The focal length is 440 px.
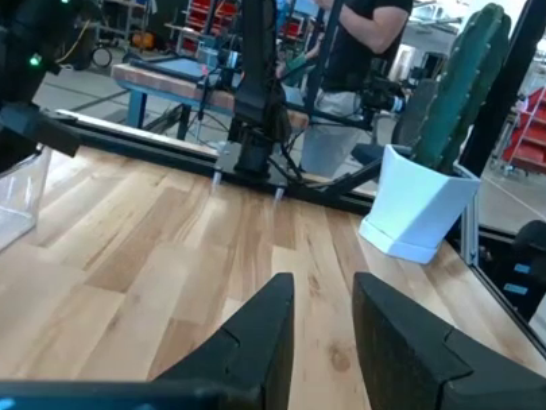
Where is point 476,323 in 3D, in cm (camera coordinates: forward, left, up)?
(50.6, -24.3, -14.1)

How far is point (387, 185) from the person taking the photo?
63.8 cm

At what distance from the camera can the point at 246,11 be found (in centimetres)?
61.9

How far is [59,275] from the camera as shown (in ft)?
1.302

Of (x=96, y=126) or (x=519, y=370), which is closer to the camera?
(x=519, y=370)

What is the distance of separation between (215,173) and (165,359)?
0.454m

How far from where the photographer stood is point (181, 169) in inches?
29.71

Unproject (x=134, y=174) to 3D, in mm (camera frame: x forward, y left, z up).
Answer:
(673, 210, 46)

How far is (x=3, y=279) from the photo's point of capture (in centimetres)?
37.1

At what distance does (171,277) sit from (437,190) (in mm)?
364

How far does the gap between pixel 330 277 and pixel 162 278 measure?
0.202 metres

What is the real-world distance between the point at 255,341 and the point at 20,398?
39 millimetres

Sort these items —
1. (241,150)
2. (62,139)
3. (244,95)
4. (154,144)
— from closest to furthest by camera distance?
(62,139), (244,95), (241,150), (154,144)

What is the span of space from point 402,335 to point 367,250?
572 millimetres

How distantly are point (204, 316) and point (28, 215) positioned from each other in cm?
21.4

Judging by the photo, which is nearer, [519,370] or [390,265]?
[519,370]

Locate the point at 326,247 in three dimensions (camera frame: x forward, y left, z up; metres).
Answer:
(0.606, -0.076, -0.059)

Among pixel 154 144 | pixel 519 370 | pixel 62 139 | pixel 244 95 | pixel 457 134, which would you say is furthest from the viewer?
pixel 154 144

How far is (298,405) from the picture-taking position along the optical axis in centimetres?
32.1

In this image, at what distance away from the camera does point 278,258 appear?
53.7 cm

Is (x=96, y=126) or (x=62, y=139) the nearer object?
(x=62, y=139)

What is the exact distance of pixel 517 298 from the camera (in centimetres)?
81.8

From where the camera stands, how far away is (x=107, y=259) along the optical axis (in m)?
0.439
